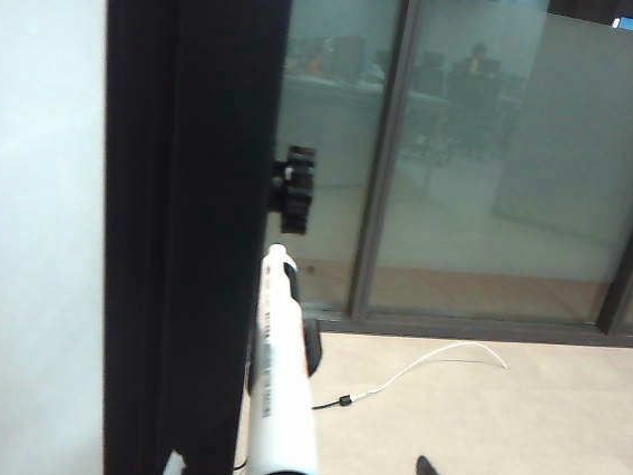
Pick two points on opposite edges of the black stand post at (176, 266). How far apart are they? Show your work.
Physical size ~ 3.8 cm
Edge pixels: (105, 265), (259, 269)
Size in pixels = sqrt((259 - 105)**2 + (269 - 265)**2) = 154 px
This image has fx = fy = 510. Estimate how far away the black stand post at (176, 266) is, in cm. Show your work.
Distance from the camera = focal length * physical size / size in pixels = 510 * 3.8 / 154 = 12.6 cm
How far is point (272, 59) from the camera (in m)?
0.098
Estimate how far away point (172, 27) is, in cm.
9.8
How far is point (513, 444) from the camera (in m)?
1.460
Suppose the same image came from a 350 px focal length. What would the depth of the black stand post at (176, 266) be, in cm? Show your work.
Distance from the camera = focal length * physical size / size in pixels = 350 * 3.8 / 154 = 8.6 cm
